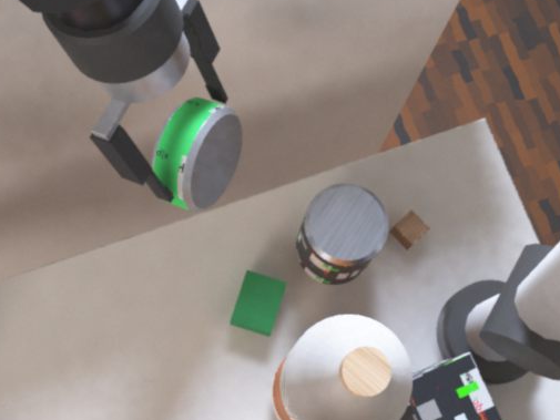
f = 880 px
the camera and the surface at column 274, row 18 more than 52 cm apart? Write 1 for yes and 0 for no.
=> 1
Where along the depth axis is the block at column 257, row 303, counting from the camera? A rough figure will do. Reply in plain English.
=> Seen from the camera, the block at column 257, row 303 lies at a depth of 82 cm.
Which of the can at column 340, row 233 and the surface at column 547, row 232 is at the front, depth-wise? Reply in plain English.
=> Of the can at column 340, row 233 and the surface at column 547, row 232, the shallower in depth is the can at column 340, row 233.
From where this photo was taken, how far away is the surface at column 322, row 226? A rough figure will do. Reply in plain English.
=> Measured from the camera, the surface at column 322, row 226 is 76 cm away.
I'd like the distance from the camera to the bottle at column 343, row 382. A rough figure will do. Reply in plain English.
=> Seen from the camera, the bottle at column 343, row 382 lies at a depth of 54 cm.
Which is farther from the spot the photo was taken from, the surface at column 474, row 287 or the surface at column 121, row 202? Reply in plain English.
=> In terms of distance to the camera, between the surface at column 474, row 287 and the surface at column 121, row 202 the larger belongs to the surface at column 121, row 202.
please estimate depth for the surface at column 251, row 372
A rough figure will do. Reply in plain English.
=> The distance between the lens and the surface at column 251, row 372 is 84 cm.
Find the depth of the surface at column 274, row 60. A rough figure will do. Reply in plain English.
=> The z-distance from the camera to the surface at column 274, row 60 is 89 cm.
